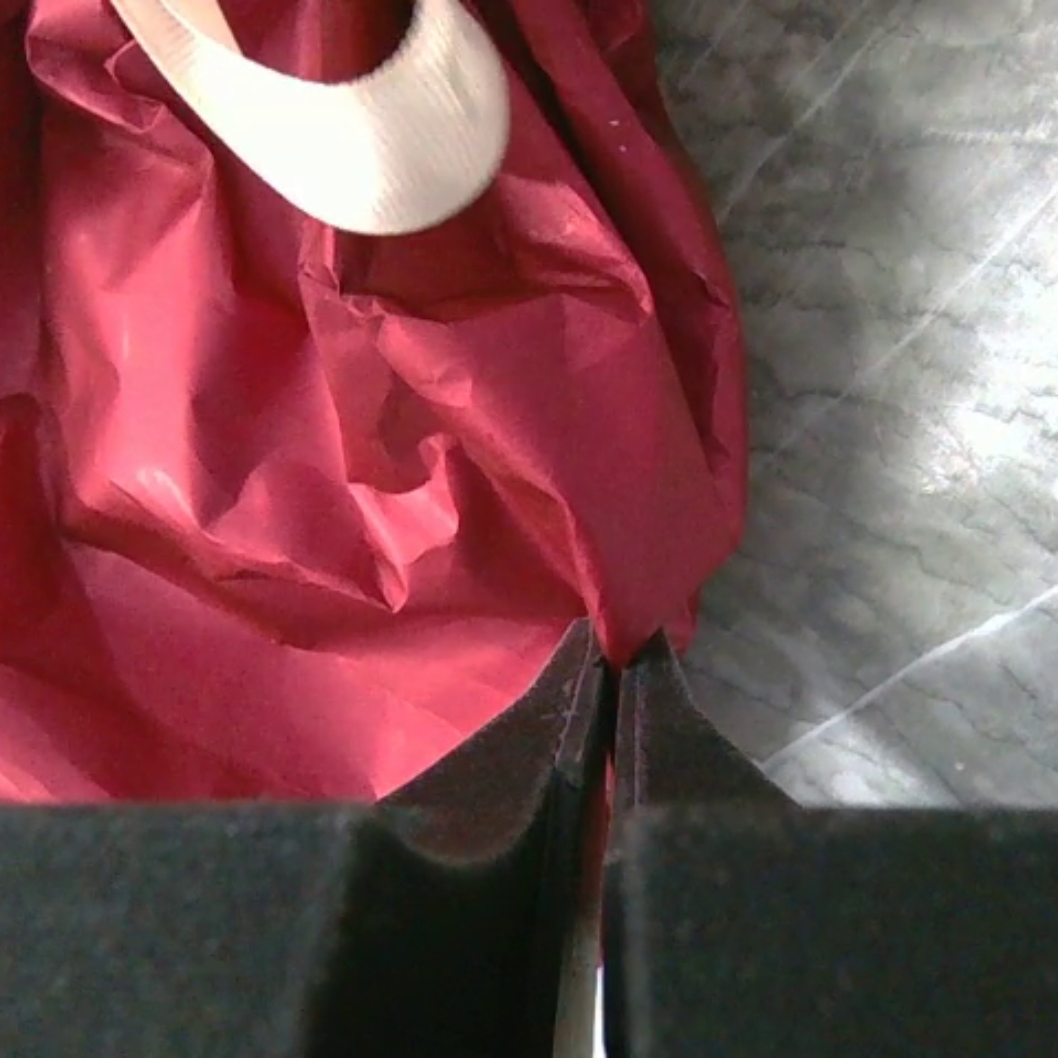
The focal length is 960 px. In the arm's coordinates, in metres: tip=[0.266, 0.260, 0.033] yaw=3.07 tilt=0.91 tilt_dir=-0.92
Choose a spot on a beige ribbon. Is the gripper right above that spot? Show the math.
Beige ribbon: pixel (375, 148)
Going straight down, the gripper lands at: (708, 609)
Offset right in the image: about -0.004 m
Offset up in the image: about 0.069 m
Image right, in the arm's axes = (cos(yaw), sin(yaw)) = (cos(3.07), sin(3.07)) = (-0.997, 0.072)
Image up, in the arm's axes = (-sin(yaw), cos(yaw)) = (-0.072, -0.997)
Move = offset right * image right + offset up * image up = -0.004 * (-0.997, 0.072) + 0.069 * (-0.072, -0.997) = (-0.001, -0.069) m
New position = tip + move = (0.266, 0.260) + (-0.001, -0.069) = (0.265, 0.191) m
Distance to move = sqrt((-0.001)^2 + (-0.069)^2) = 0.069 m
Lined up (within 0.02 m)? 0.069 >= 0.02, so no
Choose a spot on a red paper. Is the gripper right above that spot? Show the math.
Red paper: pixel (258, 461)
Going straight down, the gripper lands at: (708, 609)
Offset right in the image: about -0.054 m
Offset up in the image: about 0.026 m
Image right, in the arm's axes = (cos(yaw), sin(yaw)) = (cos(3.07), sin(3.07)) = (-0.997, 0.072)
Image up, in the arm's axes = (-sin(yaw), cos(yaw)) = (-0.072, -0.997)
Move = offset right * image right + offset up * image up = -0.054 * (-0.997, 0.072) + 0.026 * (-0.072, -0.997) = (0.052, -0.030) m
New position = tip + move = (0.266, 0.260) + (0.052, -0.030) = (0.318, 0.230) m
Distance to move = sqrt(0.052^2 + (-0.030)^2) = 0.060 m
Lined up (within 0.02 m)? 0.060 >= 0.02, so no
